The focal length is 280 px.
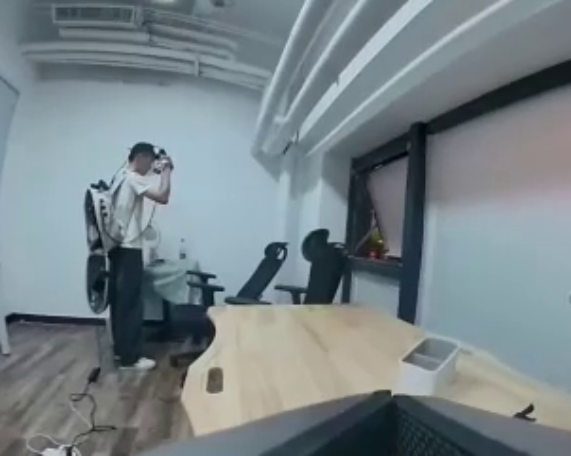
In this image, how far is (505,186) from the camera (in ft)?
3.24

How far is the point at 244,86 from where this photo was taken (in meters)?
3.56

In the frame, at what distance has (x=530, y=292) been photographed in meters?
0.81

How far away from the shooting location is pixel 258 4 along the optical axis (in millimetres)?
2629

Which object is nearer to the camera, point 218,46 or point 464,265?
point 464,265

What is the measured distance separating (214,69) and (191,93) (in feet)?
1.41

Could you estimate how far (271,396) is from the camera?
525 millimetres

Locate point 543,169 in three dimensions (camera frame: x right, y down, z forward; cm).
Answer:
(97.2, -26.6, 80.2)

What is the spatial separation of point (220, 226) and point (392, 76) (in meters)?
2.48

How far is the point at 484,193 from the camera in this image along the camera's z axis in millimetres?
1109

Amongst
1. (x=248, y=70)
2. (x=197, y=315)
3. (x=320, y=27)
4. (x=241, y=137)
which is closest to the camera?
(x=320, y=27)

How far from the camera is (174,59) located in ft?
10.01

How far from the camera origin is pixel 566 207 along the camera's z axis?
0.69 metres

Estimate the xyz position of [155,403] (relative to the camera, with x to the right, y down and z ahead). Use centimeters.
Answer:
(-92.1, 110.1, 173.4)

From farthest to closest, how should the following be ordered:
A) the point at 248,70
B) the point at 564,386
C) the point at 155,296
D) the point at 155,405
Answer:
the point at 248,70
the point at 155,296
the point at 155,405
the point at 564,386

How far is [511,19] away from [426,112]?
810mm

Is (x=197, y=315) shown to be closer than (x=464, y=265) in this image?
No

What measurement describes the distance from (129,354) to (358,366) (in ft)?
7.93

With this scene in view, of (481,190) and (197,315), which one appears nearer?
(481,190)

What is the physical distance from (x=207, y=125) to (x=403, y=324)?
3.24 meters

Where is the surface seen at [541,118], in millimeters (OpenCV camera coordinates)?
(984, -493, 814)

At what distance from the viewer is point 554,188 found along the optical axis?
2.448 feet

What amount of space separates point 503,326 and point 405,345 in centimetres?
55.8
